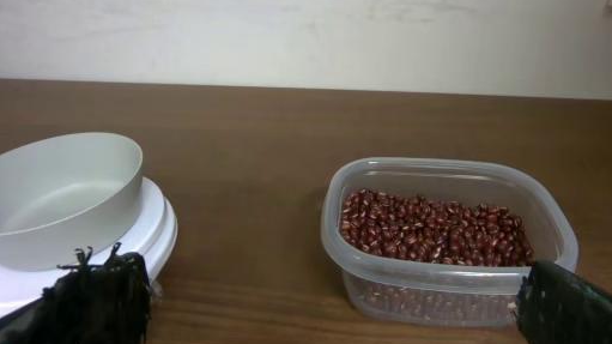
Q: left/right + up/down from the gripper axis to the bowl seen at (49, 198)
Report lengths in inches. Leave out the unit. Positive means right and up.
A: -9, -4
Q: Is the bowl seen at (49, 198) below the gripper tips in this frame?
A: no
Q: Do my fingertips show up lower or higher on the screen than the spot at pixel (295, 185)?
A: lower
